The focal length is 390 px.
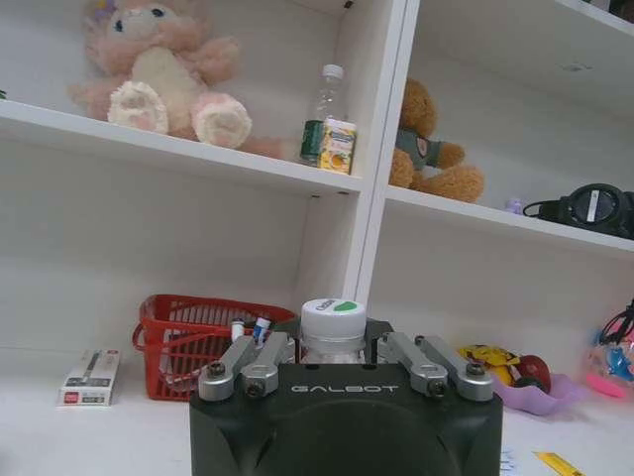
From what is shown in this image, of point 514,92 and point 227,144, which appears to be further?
point 514,92

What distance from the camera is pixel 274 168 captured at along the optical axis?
0.478 meters

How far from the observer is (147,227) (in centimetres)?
65.8

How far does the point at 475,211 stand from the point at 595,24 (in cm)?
37.8

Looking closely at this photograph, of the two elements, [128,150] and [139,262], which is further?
[139,262]

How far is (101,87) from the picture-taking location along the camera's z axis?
54.9 centimetres

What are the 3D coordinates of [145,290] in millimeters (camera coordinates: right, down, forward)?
(-287, 84, 664)

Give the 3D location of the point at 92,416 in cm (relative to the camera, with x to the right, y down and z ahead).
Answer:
(-26.8, 21.3, 46.8)

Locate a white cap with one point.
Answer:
(334,319)

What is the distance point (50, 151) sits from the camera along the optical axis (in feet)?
1.987

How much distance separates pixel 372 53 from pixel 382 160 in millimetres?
160

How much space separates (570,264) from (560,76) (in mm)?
436

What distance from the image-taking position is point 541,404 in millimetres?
700

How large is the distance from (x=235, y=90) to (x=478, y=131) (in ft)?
1.718

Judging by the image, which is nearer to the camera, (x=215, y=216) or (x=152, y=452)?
(x=152, y=452)

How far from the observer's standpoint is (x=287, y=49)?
2.319ft

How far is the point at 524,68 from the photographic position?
2.605 ft

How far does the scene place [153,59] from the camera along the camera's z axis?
54.7 cm
